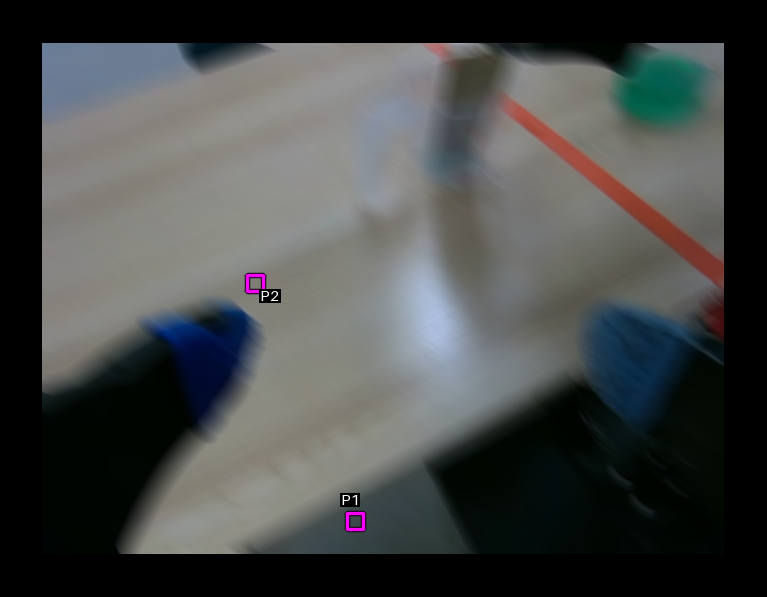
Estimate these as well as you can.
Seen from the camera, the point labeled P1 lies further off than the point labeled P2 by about 515 mm.
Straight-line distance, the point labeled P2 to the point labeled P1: 696 mm.
